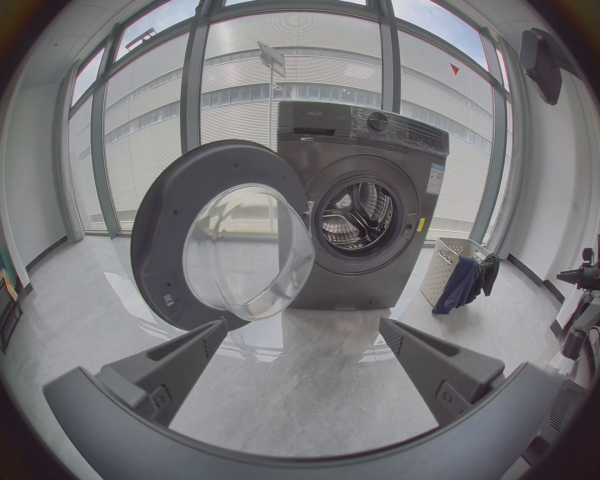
The camera is separated from point <162, 147> by 40.6 inches.
The camera is separated from point <322, 134> by 16.3 inches.
The camera is separated from point <217, 120> by 39.0 inches.
The camera is separated from point <213, 160> by 8.9 inches.
The camera is separated from point <222, 364> by 19.2 inches.
The camera is separated from point <388, 240> by 22.8 inches.
As the crow flies, point <213, 160> to point <228, 128> is 45.0 inches.
In this image, the depth of point <228, 128> is roughly 40.4 inches.
